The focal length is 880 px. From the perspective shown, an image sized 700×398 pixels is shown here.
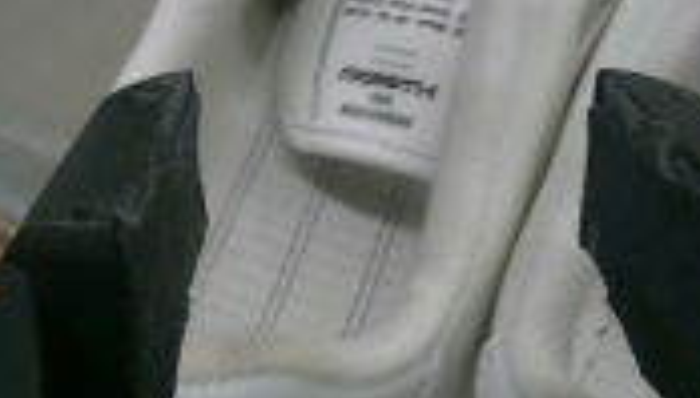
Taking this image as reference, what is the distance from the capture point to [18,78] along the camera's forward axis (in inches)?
11.14

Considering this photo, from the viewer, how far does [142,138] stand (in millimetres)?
86

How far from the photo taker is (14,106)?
0.913 ft

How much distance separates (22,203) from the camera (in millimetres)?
255

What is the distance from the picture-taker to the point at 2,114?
277mm

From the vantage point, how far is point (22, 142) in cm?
26.9

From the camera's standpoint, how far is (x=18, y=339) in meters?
0.064
